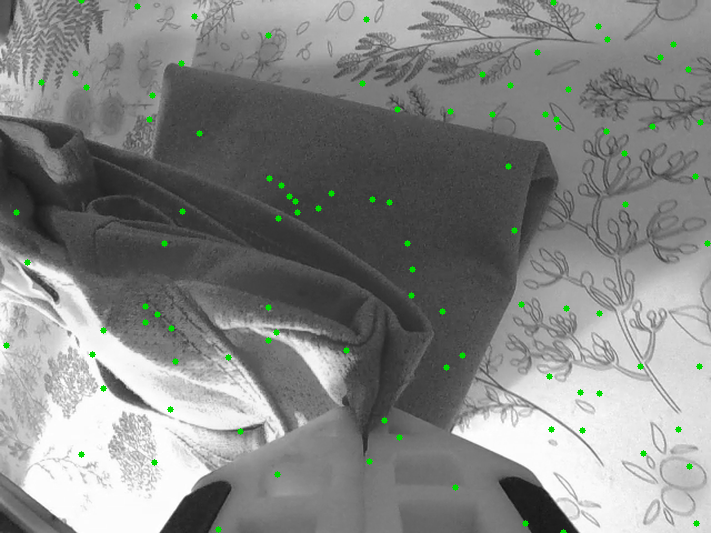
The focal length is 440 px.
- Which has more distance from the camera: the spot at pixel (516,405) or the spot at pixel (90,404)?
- the spot at pixel (90,404)
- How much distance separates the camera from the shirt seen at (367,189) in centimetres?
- 17.5 centimetres
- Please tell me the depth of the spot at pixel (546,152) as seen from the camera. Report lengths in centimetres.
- 15.7 centimetres
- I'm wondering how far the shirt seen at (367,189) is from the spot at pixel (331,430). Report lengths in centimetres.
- 11.4 centimetres
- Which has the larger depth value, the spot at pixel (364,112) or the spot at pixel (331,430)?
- the spot at pixel (364,112)
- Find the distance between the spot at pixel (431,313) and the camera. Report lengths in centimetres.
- 15.9 centimetres
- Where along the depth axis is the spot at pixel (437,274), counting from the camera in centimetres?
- 16.3 centimetres
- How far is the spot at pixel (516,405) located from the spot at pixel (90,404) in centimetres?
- 30.8 centimetres
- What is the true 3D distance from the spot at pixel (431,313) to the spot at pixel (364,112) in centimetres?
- 8.8 centimetres
